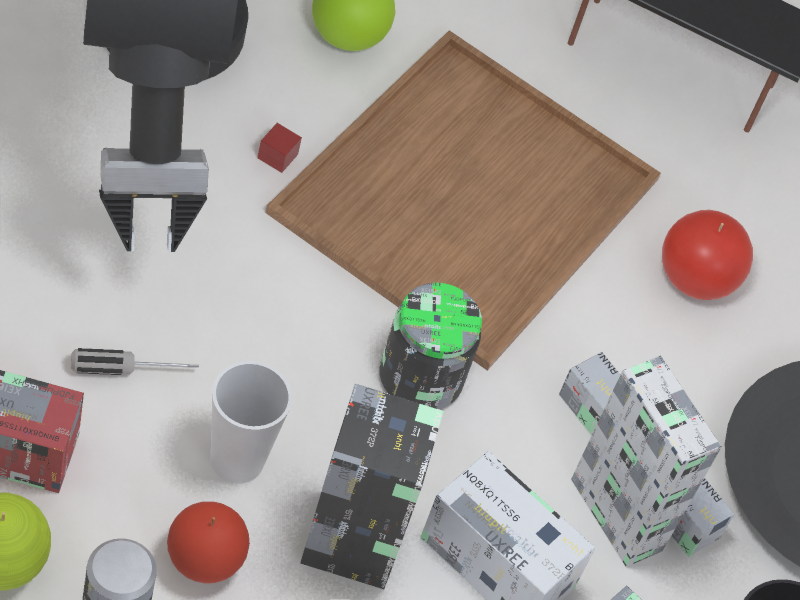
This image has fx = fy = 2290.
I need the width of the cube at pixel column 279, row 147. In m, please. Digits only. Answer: 0.04
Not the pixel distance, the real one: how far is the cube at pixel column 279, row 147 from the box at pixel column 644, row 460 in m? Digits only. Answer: 0.48
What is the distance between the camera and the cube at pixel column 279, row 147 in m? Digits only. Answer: 2.13
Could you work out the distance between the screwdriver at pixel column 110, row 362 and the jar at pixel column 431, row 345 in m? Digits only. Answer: 0.28
